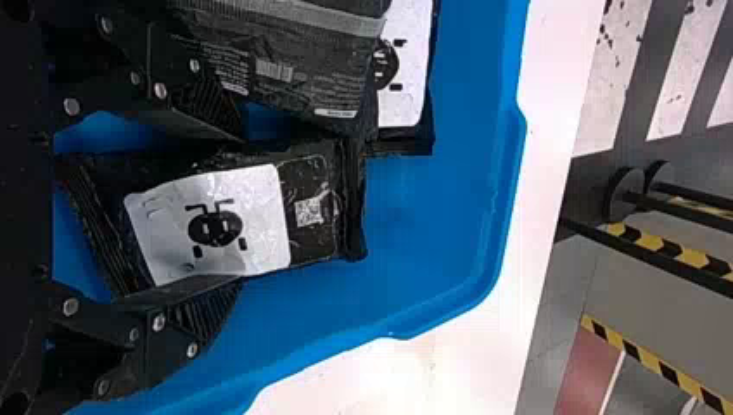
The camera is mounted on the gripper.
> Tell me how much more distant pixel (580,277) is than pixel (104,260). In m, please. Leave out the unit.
2.019
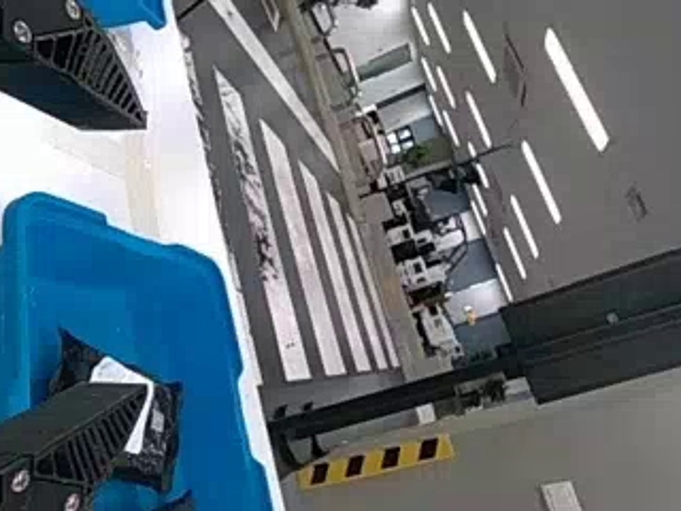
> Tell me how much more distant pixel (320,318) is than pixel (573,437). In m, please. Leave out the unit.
1.553
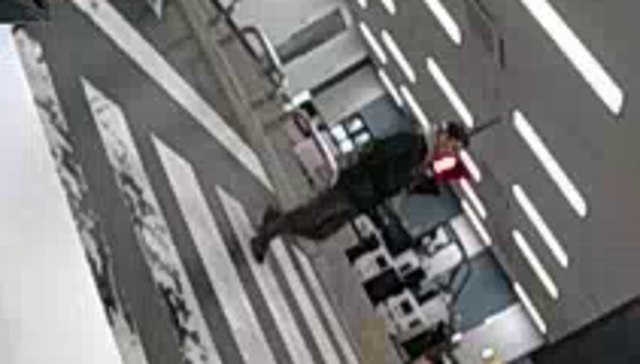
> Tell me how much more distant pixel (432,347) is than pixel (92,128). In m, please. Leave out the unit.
6.755
